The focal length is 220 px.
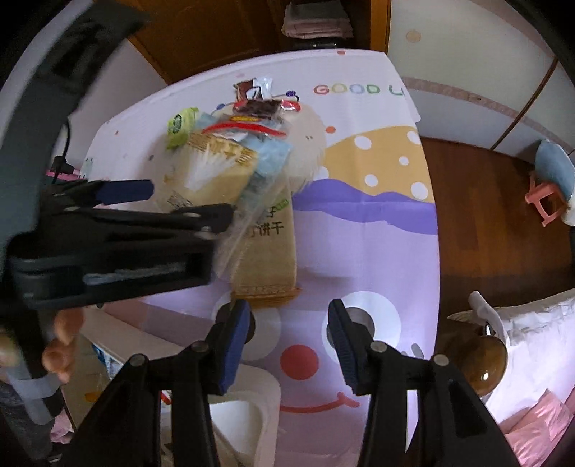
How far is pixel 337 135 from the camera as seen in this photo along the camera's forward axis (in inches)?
7.76

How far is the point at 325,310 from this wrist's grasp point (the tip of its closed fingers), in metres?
0.05

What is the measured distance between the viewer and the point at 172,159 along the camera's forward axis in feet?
0.79

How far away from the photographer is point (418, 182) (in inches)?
6.80

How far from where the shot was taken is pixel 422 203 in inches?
6.65

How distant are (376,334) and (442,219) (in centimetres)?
86.7

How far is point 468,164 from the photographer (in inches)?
30.37

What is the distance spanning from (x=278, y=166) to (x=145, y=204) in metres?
0.19

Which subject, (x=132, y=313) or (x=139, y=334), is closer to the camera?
(x=139, y=334)

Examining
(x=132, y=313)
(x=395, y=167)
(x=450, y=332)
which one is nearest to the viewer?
(x=395, y=167)

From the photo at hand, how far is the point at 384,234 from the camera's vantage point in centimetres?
17.2

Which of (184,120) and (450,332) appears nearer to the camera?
(184,120)

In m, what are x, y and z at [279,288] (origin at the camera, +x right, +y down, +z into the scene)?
(-0.007, 0.032, 0.170)

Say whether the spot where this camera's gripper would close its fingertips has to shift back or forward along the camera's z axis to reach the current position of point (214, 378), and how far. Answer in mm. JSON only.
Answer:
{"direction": "back", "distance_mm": 64}

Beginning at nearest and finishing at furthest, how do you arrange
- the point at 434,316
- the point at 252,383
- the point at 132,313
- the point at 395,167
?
the point at 252,383 < the point at 434,316 < the point at 395,167 < the point at 132,313

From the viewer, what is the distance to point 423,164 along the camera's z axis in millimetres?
174

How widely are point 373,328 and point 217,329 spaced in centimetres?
12.5

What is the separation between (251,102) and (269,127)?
0.07 meters

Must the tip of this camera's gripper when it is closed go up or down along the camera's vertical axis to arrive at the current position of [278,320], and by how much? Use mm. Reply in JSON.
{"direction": "down", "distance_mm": 25}

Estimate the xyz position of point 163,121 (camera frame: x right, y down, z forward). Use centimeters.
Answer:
(-19.8, -20.0, 26.4)

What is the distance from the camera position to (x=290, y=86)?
223 millimetres

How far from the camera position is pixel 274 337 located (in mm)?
176

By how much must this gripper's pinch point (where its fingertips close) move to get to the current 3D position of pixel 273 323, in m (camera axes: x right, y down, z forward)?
(-0.014, 0.027, 0.049)

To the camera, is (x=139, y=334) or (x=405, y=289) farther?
(x=139, y=334)

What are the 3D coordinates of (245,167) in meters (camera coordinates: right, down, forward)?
(-0.034, -0.065, 0.166)

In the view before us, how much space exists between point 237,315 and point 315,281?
0.09m
